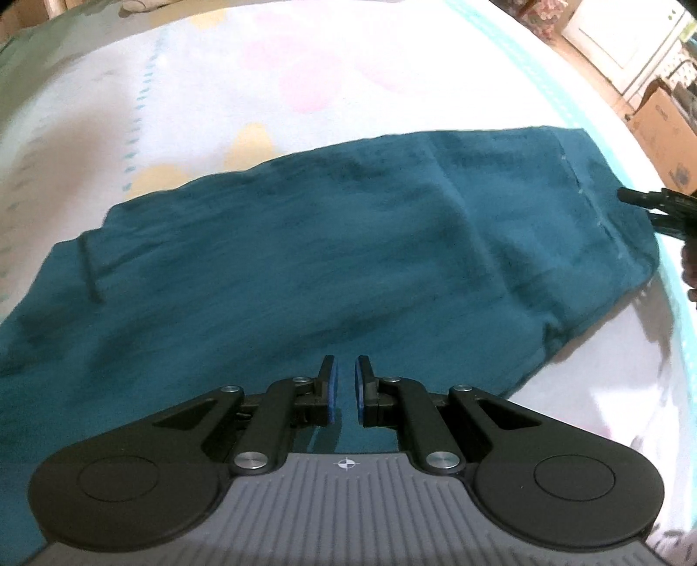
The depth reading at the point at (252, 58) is twenty-seven centimetres.
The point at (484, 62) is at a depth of thirty-four centimetres.
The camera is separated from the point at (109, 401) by fifteen centimetres.
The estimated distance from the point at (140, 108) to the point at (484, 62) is forty-two centimetres.
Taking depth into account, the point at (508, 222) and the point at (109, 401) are thirty-one centimetres apart.
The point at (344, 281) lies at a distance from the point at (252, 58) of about twenty-six centimetres.
